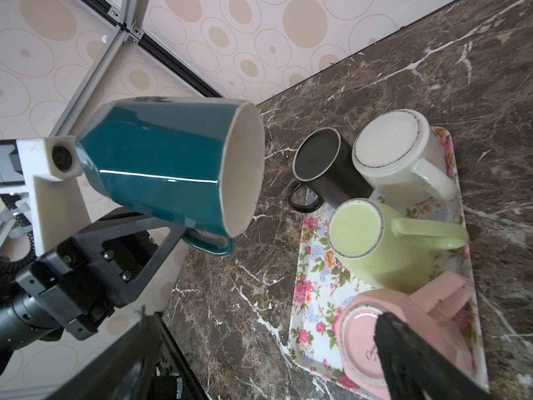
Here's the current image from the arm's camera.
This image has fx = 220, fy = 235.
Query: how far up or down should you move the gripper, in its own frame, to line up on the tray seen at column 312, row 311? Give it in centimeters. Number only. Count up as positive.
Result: -19.6
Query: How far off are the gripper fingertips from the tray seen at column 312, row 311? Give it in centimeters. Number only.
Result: 26.2
